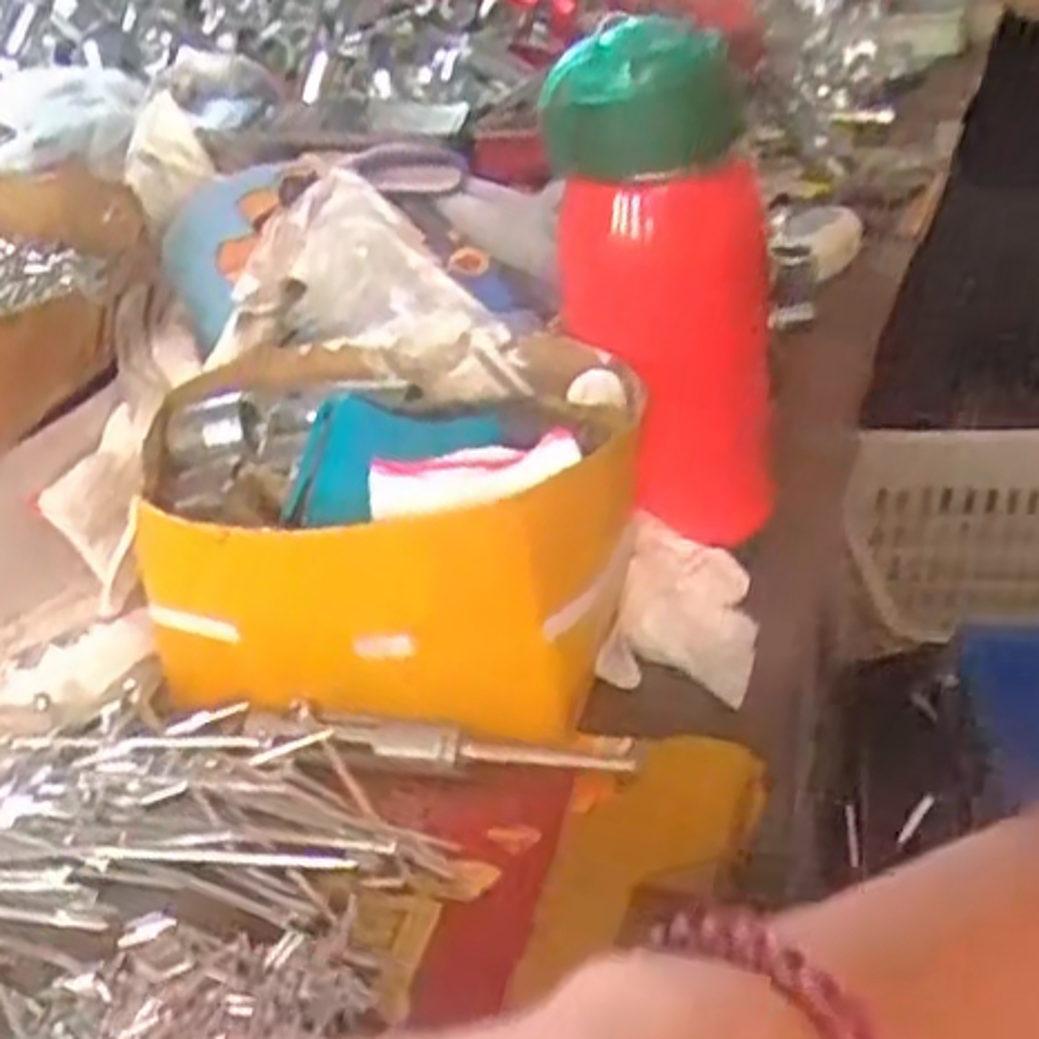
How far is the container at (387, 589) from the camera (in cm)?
50.0
